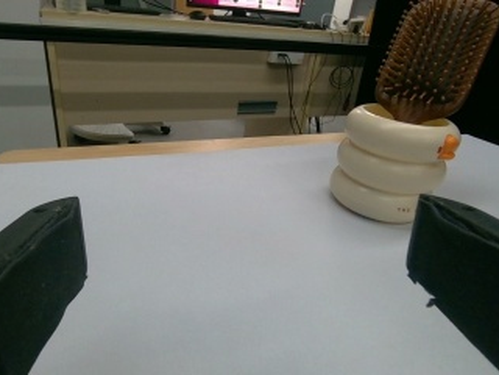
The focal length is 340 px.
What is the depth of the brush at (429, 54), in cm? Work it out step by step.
Actual span ≈ 8.1 cm
Edge pixels: (393, 38), (476, 74)
Span in the image = √((476 - 393)² + (74 - 38)²) = 90 px
Depth = focal length × actual span / span in the image = 340 × 8.1 / 90 = 30.6 cm
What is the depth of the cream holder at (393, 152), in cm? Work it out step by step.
Actual span ≈ 9.3 cm
Edge pixels: (380, 219), (404, 122)
Span in the image = √((404 - 380)² + (219 - 122)²) = 100 px
Depth = focal length × actual span / span in the image = 340 × 9.3 / 100 = 31.6 cm
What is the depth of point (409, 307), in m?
0.234
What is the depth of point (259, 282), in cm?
24.4
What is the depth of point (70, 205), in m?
0.085
